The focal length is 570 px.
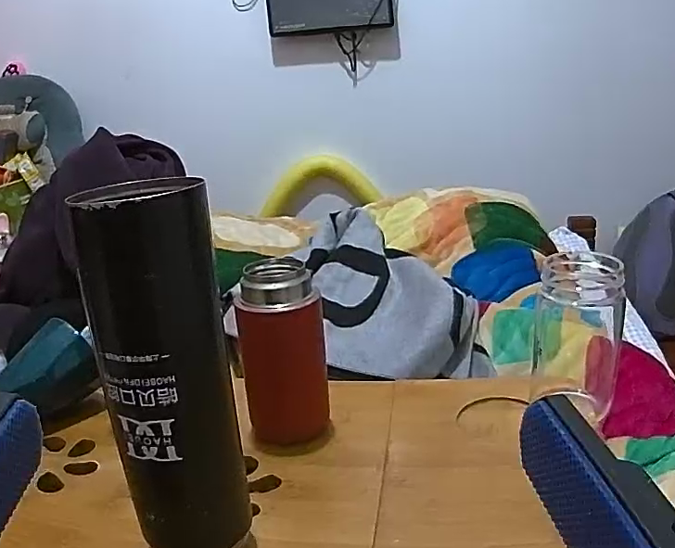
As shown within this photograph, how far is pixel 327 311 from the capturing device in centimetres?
67.4

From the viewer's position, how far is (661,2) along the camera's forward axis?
5.101 feet

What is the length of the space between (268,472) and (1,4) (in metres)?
2.198

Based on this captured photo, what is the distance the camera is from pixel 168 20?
69.19 inches

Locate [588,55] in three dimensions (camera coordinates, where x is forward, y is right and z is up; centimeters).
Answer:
(166.0, 84.1, 69.8)

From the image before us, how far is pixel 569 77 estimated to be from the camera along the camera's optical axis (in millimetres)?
1698

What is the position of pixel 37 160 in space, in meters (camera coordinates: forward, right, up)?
(1.751, -1.025, 0.383)

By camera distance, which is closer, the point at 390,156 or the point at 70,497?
the point at 70,497

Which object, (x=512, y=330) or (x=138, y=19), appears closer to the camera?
(x=512, y=330)

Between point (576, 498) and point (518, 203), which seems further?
point (518, 203)

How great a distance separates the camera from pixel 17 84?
178.5cm

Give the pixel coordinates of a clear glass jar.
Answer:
[575, 336]

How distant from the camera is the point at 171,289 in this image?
0.228 metres

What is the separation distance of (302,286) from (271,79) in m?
1.580

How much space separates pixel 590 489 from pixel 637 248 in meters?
1.856

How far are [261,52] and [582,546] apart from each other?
1883mm

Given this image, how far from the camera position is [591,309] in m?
0.360

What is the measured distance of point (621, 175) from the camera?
1.792 metres
